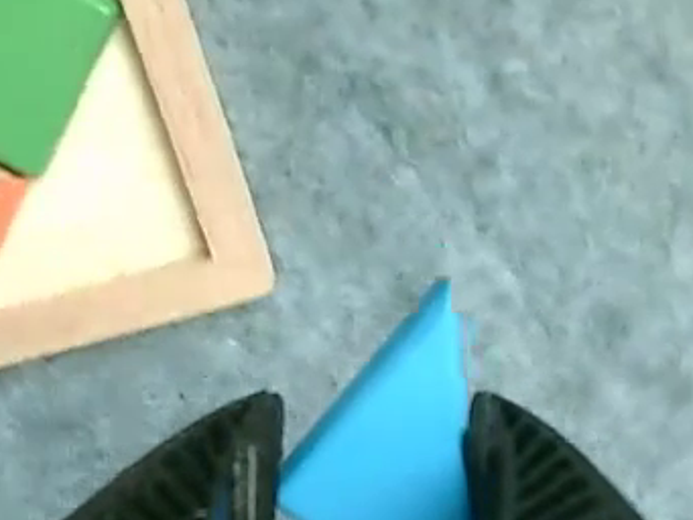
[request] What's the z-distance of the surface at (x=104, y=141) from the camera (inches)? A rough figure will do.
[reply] Close to 7 in.
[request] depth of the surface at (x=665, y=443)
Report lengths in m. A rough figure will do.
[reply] Roughly 0.20 m.
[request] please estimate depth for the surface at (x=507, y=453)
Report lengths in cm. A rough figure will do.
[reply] Its depth is about 11 cm.
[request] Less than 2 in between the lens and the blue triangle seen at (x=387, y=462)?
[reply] nope
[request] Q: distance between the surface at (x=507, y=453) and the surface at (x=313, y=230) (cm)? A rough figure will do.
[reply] My estimate is 9 cm.
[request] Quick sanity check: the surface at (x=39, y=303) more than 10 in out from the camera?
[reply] nope
